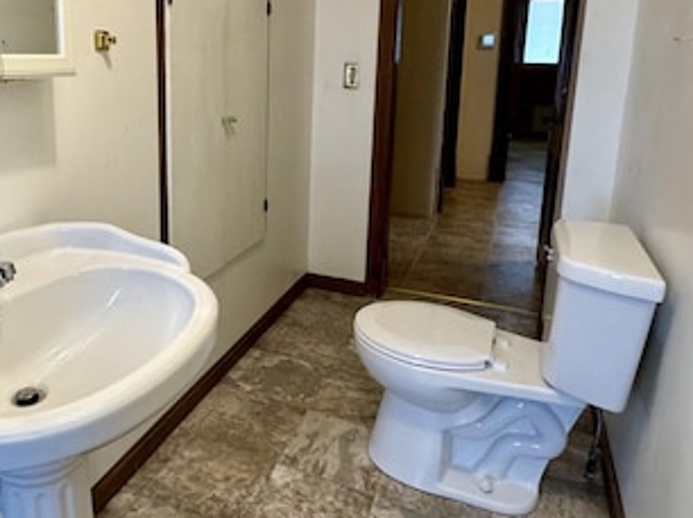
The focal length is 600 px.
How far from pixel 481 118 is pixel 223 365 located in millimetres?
4143

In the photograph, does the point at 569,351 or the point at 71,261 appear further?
the point at 569,351

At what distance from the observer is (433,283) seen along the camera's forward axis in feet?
11.6

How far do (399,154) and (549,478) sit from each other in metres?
2.74

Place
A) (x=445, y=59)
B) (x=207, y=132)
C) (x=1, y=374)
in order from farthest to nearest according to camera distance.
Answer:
(x=445, y=59) > (x=207, y=132) > (x=1, y=374)

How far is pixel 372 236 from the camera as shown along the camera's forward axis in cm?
316

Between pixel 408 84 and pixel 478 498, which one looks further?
pixel 408 84

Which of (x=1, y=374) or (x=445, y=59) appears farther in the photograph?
(x=445, y=59)

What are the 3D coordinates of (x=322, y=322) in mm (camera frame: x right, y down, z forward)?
(-150, 285, 2976)

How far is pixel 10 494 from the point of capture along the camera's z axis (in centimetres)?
97

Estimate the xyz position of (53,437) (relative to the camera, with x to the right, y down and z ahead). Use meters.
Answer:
(-0.37, 0.22, 0.71)

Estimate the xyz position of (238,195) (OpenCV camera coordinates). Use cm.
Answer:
(-42, -25, 224)

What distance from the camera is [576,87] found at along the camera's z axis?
7.65 feet

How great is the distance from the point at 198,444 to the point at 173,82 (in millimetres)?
1186

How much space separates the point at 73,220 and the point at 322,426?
47.7 inches

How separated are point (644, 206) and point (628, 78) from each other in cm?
61

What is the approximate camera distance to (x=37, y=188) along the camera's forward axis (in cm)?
123

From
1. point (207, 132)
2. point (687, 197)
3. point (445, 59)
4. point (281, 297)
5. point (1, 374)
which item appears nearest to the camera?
point (1, 374)

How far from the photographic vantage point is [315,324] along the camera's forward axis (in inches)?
116

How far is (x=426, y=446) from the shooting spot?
78.7 inches

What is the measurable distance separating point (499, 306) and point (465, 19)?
2864 mm

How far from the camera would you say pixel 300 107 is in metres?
2.81

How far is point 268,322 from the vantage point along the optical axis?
2831 millimetres
